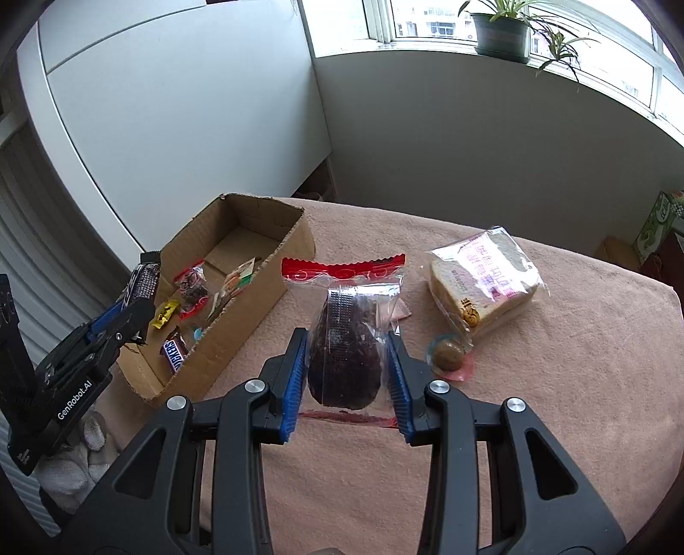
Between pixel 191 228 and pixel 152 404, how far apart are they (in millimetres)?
239

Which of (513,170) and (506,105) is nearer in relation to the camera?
(506,105)

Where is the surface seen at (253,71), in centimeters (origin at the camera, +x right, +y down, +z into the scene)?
(-18.7, -41.3, 40.9)

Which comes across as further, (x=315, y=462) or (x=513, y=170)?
(x=513, y=170)

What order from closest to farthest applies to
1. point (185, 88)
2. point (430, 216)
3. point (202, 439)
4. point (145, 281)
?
point (202, 439) < point (145, 281) < point (185, 88) < point (430, 216)

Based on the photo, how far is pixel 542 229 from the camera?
650mm

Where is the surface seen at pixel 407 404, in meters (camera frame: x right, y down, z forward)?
(0.019, 0.040, 0.070)

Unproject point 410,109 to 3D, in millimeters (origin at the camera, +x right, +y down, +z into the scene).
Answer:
(176, -418, 581)

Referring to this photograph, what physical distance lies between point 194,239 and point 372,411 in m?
0.34

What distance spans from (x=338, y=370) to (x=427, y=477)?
0.15 meters

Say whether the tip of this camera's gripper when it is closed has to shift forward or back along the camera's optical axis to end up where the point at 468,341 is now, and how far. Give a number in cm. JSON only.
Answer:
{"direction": "forward", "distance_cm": 7.0}

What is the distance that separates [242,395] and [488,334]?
22.6 cm

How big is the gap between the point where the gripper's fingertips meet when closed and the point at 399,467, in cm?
12.9

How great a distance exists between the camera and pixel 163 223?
0.35 meters

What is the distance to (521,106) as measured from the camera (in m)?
0.44

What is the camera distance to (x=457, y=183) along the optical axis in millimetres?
690

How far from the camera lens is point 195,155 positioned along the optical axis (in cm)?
36.9

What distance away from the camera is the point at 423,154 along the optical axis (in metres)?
0.67

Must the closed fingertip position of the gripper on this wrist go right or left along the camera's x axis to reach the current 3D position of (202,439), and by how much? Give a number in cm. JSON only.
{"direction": "left", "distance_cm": 4.5}

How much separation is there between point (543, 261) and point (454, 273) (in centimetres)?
14.7

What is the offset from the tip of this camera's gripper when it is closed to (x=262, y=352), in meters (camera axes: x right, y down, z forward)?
(-0.081, 0.046, 0.116)

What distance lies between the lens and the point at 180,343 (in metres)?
0.24

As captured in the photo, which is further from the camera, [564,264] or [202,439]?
[564,264]

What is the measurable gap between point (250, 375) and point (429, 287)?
0.633ft

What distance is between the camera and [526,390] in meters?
0.17

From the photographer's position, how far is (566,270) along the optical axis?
23.7 centimetres

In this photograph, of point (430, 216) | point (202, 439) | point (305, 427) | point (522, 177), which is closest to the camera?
point (202, 439)
